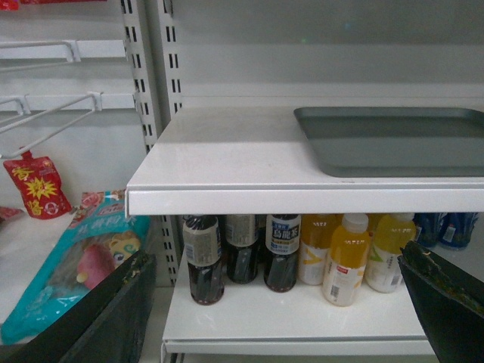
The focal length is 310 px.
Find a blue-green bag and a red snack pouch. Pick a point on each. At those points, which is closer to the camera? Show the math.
Blue-green bag: at (84, 258), depth ≈ 53.7 cm
Red snack pouch: at (34, 185), depth ≈ 67.8 cm
Compare the depths: 53.7 < 67.8
Closer to the camera: blue-green bag
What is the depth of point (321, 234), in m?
0.55
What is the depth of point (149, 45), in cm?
62.8
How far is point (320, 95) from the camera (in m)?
0.66
